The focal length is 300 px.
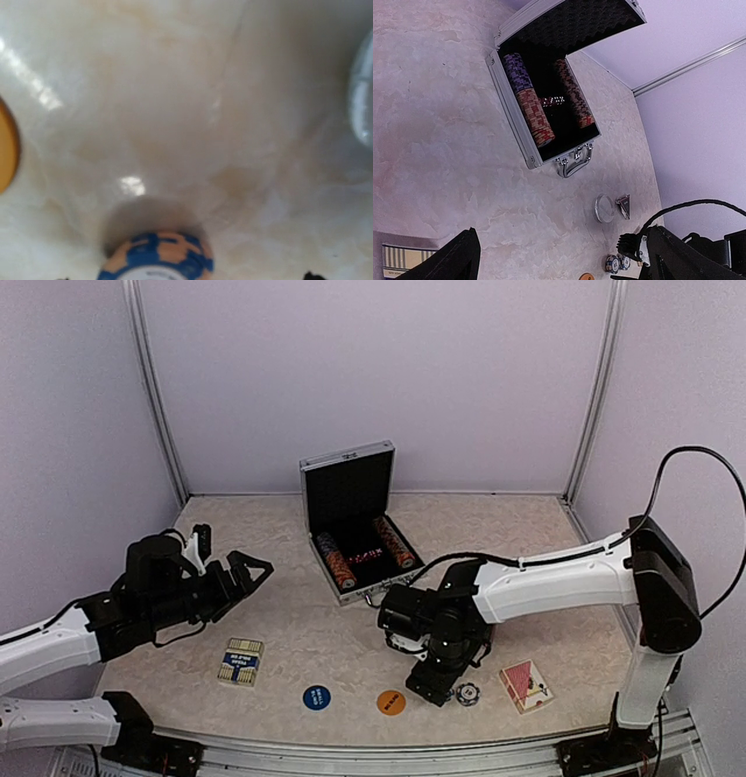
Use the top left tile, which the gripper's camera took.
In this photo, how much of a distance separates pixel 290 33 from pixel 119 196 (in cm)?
7.9

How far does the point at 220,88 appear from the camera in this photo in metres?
0.092

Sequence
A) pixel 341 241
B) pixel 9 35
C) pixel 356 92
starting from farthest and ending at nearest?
pixel 341 241
pixel 356 92
pixel 9 35

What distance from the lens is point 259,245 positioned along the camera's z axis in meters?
0.121

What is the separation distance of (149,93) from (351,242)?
12.0 centimetres

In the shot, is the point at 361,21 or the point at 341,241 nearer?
the point at 361,21

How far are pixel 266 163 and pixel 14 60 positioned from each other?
3.55 inches

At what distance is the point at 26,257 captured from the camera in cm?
10.8

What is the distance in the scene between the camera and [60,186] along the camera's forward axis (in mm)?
98

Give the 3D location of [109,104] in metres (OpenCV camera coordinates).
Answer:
(-0.023, -0.011, 0.089)

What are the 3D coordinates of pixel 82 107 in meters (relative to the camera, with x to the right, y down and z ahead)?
(-0.031, -0.010, 0.089)

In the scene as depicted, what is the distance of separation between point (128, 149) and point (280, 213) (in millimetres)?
66

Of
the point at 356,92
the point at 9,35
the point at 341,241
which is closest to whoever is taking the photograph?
the point at 9,35

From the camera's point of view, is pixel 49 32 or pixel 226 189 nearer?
pixel 49 32

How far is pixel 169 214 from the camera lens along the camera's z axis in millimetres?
108

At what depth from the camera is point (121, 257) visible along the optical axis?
0.098m

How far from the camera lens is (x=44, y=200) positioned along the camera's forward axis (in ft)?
0.326

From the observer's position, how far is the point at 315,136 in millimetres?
104

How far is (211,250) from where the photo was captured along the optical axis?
0.118 metres

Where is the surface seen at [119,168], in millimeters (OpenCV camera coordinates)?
(-21, 9, 98)

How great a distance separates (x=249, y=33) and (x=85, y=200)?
78 millimetres

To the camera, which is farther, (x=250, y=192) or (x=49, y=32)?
(x=250, y=192)

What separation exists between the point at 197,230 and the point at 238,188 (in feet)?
0.077
